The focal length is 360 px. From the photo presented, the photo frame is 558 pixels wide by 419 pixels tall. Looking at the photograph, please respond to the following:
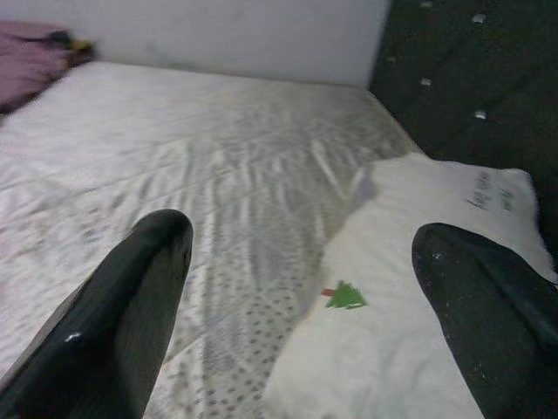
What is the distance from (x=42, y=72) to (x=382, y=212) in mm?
1065

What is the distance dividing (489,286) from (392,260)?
1.187 ft

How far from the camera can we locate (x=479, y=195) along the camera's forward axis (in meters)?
0.531

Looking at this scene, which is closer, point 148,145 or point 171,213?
point 171,213

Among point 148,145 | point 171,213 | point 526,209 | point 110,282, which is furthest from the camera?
point 148,145

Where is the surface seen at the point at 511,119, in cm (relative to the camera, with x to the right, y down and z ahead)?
(46.3, -18.2, 70.9)

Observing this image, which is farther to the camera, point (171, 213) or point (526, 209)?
point (526, 209)

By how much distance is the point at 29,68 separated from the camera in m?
1.020

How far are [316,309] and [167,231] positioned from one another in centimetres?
34.0

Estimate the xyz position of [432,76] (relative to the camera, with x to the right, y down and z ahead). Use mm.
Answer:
(413, -365, 967)

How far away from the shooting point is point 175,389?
410 millimetres

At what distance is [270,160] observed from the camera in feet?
2.830

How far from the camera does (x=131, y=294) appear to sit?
65 millimetres

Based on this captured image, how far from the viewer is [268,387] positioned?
380 mm

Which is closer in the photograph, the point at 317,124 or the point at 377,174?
the point at 377,174

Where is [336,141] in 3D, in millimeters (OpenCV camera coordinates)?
(154, -190, 995)

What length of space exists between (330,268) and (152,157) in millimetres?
534

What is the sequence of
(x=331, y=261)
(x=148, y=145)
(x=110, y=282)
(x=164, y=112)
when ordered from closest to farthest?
(x=110, y=282) → (x=331, y=261) → (x=148, y=145) → (x=164, y=112)

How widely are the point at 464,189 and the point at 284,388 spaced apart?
395 millimetres

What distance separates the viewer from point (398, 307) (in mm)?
366

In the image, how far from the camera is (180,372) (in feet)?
1.398

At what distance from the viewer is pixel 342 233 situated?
0.516m

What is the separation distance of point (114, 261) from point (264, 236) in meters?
0.573
